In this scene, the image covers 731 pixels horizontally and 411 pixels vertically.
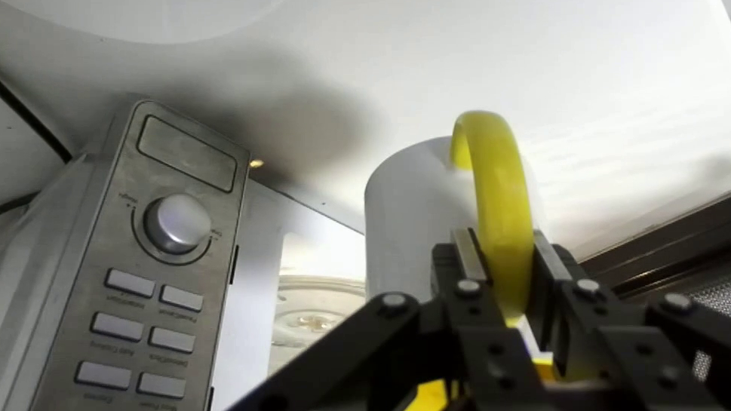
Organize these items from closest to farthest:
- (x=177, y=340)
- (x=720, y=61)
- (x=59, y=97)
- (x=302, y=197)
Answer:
(x=177, y=340)
(x=720, y=61)
(x=59, y=97)
(x=302, y=197)

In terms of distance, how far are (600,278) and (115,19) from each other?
423mm

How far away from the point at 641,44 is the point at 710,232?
19.8 centimetres

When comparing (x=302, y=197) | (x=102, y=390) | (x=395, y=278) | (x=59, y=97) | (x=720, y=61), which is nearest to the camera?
(x=395, y=278)

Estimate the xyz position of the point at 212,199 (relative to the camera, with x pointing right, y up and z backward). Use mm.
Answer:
(-87, 3, -324)

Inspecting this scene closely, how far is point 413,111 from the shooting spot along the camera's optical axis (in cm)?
35.2

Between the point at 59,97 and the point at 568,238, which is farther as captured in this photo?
the point at 568,238

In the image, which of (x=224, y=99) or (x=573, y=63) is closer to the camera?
(x=573, y=63)

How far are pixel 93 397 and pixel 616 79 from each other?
0.32 m

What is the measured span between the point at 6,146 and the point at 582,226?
449 mm

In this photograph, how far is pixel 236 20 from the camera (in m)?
0.28

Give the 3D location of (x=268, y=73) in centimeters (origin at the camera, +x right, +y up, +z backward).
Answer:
(-5.7, 7.8, -33.1)

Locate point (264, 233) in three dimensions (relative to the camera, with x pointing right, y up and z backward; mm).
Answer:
(-68, -19, -380)

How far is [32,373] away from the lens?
0.775 feet

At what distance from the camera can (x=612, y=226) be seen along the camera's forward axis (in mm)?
472

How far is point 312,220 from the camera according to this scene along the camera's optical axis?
16.56 inches

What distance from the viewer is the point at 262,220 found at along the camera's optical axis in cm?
38.3

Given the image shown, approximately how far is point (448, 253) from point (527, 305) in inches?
1.04

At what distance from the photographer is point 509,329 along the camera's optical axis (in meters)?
0.10

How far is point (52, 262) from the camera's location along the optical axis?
281mm

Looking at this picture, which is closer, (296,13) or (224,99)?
(296,13)

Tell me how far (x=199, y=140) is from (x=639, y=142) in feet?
0.95

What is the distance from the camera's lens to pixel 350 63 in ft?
1.05
